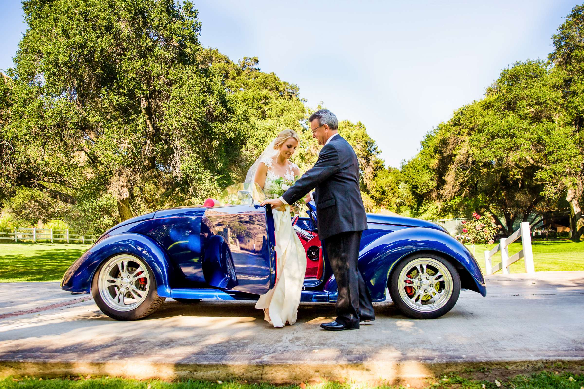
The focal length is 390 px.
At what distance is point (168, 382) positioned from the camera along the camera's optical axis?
2.49m

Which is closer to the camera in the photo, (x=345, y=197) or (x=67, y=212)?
(x=345, y=197)

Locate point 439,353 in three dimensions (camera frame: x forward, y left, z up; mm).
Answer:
(2625, -998, -1080)

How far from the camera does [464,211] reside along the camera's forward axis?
42562mm

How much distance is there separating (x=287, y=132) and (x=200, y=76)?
13.0m

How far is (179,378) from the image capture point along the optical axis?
2.54m

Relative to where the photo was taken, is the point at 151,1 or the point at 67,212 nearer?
the point at 151,1

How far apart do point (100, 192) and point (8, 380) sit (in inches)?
552

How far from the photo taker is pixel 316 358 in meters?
2.58

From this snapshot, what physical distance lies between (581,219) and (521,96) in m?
9.80

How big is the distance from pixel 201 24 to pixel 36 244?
76.4 feet

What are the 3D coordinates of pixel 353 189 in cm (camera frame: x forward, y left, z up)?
(361, -58, 5)

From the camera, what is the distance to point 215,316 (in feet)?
14.0

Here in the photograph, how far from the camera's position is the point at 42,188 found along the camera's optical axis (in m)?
15.0

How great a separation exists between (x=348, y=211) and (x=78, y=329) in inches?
109

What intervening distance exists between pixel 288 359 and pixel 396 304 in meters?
1.70

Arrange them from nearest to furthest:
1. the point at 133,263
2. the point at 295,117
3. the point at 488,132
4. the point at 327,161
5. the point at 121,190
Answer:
the point at 327,161
the point at 133,263
the point at 121,190
the point at 488,132
the point at 295,117

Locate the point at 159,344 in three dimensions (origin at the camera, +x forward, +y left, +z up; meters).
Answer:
(3.07, 1.06, -1.19)

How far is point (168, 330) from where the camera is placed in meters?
3.57

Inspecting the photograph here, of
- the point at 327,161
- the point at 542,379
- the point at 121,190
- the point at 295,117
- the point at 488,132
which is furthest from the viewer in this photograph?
the point at 295,117

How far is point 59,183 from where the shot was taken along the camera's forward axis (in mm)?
15000

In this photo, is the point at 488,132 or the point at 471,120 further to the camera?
the point at 471,120

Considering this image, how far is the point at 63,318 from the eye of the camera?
167 inches
